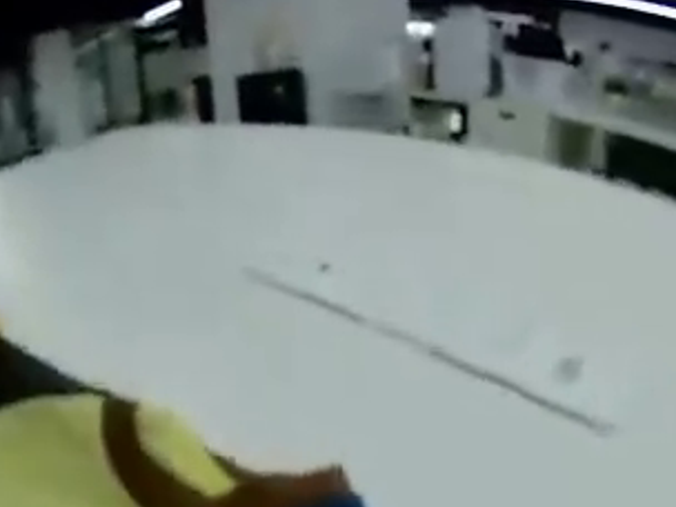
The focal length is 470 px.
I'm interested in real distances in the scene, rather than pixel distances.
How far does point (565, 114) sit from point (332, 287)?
2.02 metres

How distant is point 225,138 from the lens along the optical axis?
1.07 meters

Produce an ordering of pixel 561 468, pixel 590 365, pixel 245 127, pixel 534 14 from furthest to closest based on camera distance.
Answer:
pixel 534 14
pixel 245 127
pixel 590 365
pixel 561 468

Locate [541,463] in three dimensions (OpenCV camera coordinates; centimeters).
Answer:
(9.5, 9.2, 18.5)

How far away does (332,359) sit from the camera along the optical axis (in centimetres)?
26.9

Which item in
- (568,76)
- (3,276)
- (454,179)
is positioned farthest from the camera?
(568,76)

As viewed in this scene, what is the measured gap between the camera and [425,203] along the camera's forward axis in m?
0.53

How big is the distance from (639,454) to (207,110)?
3677mm

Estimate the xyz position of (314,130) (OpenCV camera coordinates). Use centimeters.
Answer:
(-5.2, -28.8, 106.1)

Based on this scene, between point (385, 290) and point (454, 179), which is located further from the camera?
point (454, 179)

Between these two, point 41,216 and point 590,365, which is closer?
point 590,365

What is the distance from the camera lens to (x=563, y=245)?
16.20 inches

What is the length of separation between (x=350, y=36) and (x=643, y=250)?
286.8 cm

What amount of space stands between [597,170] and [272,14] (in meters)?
2.24

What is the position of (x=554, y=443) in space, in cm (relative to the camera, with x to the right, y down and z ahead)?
(10.6, 8.7, 19.5)

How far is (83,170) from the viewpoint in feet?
3.24

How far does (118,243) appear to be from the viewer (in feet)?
1.58

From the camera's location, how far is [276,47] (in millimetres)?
2729

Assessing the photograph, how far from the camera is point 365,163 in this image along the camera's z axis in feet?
2.37

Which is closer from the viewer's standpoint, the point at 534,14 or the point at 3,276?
the point at 3,276

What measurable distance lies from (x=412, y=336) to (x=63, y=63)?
5.96m

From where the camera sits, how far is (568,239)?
0.43 meters

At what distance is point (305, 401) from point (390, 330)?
82mm
